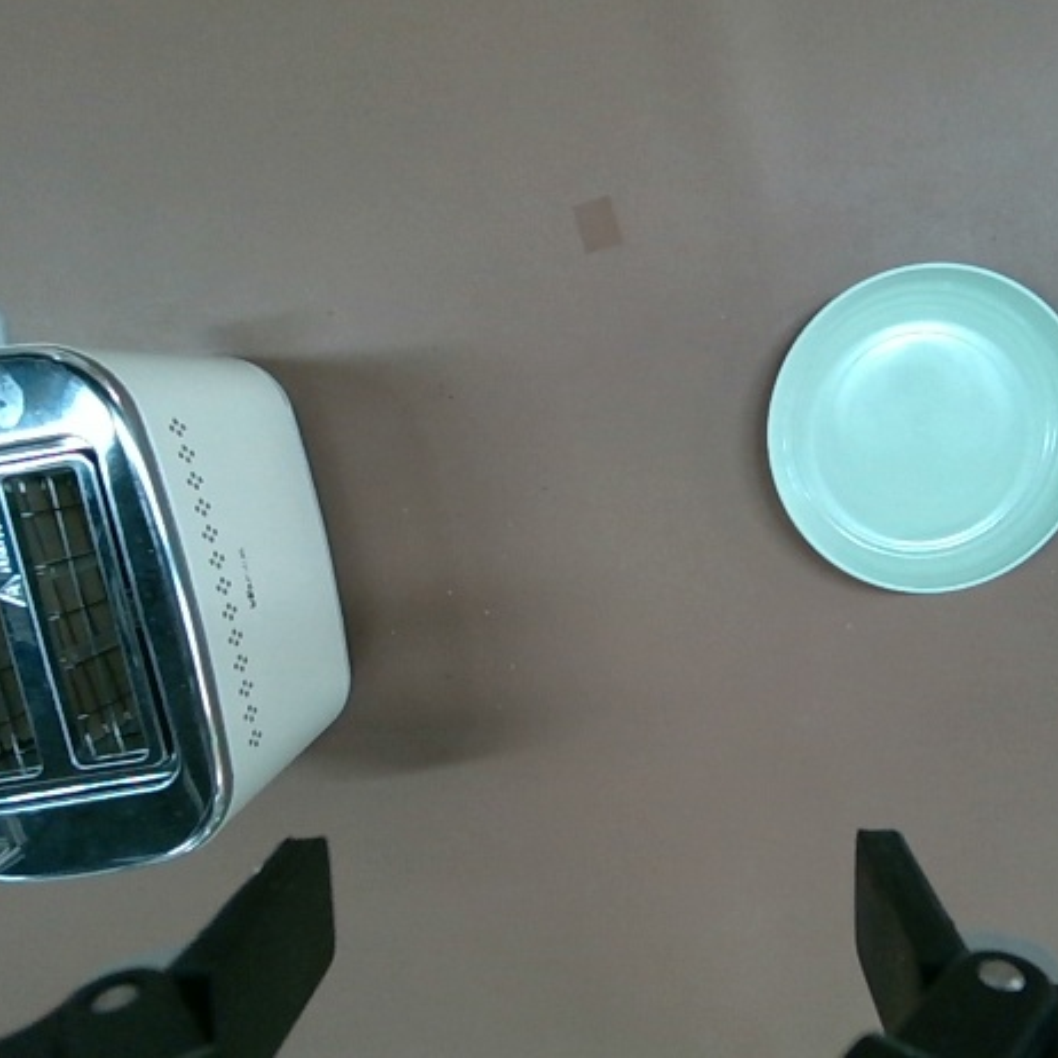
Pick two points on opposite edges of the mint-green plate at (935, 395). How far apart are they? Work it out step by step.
Real size ≈ 19.9 cm
Edges: (932, 264), (932, 591)
Apparent size = 591 - 264 = 327 px
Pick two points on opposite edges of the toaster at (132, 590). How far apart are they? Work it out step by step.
Real size ≈ 24.0 cm
Edges: (132, 356), (132, 864)
Apparent size = 864 - 356 = 508 px
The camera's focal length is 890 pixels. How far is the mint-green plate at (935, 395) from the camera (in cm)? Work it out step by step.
Distance from the camera = focal length · real size / apparent size = 890 · 19.9 / 327 = 54.2 cm
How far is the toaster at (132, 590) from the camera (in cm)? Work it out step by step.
Distance from the camera = focal length · real size / apparent size = 890 · 24.0 / 508 = 42.0 cm
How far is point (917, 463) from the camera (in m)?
0.553
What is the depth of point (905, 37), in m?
0.524
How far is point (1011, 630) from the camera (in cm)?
57.4
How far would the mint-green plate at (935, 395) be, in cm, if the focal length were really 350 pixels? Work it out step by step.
Distance from the camera = focal length · real size / apparent size = 350 · 19.9 / 327 = 21.3 cm
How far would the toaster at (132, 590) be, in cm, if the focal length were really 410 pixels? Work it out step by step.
Distance from the camera = focal length · real size / apparent size = 410 · 24.0 / 508 = 19.4 cm
